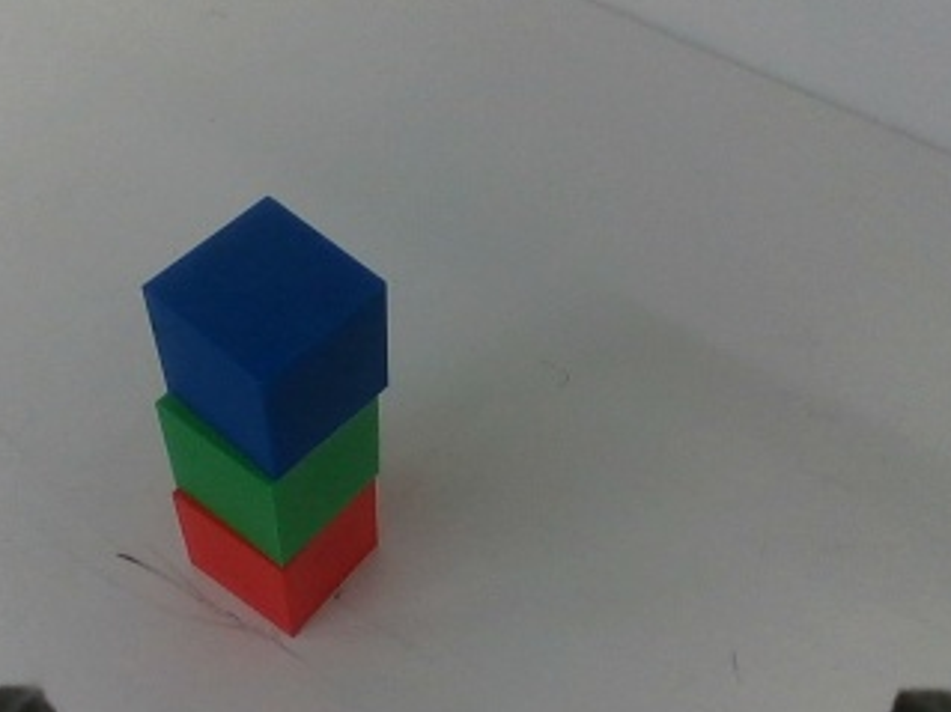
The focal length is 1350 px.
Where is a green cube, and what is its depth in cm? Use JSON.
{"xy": [275, 510], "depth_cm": 41.6}
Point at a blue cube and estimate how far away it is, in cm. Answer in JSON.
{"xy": [263, 302], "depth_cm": 37.8}
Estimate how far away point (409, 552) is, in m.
0.51
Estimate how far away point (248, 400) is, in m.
0.38
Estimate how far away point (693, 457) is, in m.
0.54
